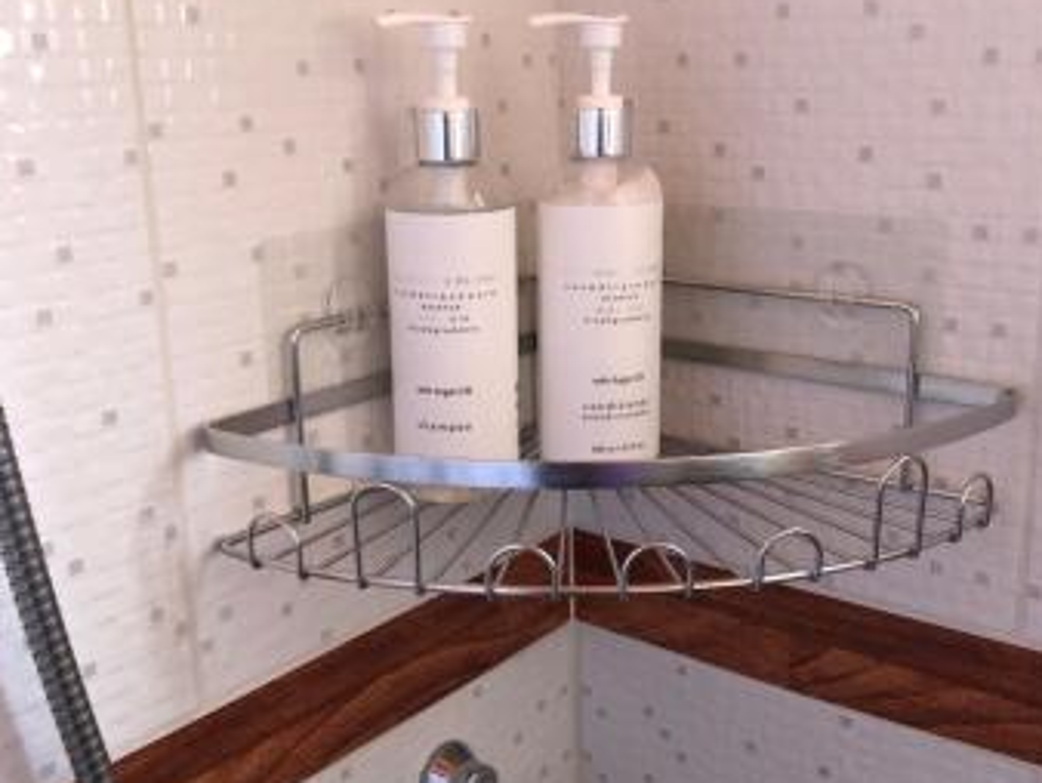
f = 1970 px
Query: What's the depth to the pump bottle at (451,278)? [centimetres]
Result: 82.8
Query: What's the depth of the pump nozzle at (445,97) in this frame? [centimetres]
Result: 83.2
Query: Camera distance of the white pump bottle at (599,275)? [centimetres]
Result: 83.7
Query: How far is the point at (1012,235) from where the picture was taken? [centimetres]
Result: 84.6
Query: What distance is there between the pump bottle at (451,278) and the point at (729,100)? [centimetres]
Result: 17.9
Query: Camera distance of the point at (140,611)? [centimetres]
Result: 81.3
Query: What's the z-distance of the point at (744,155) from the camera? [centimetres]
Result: 92.2
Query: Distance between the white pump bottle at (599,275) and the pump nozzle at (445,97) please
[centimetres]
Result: 9.9
